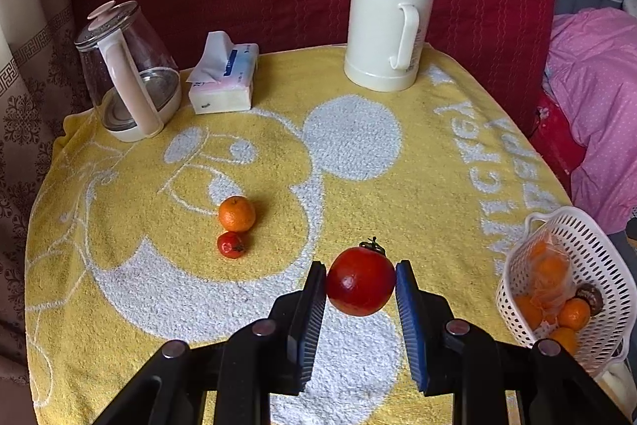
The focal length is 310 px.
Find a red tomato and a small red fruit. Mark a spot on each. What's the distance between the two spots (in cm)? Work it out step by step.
Red tomato: pixel (361, 281), depth: about 11.6 cm
Small red fruit: pixel (231, 245), depth: about 28.1 cm
Offset in the image plane: about 12.9 cm
Depth offset = 28.1 - 11.6 = 16.5 cm
Total distance = sqrt(offset in the image plane^2 + depth offset^2) = sqrt(12.9^2 + 16.5^2) = 20.9 cm
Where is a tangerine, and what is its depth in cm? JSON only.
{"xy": [236, 213], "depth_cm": 29.2}
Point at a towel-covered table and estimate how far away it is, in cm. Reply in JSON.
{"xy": [413, 172], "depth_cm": 38.1}
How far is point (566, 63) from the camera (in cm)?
104.7
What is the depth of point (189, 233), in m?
0.305
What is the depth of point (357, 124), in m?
0.418
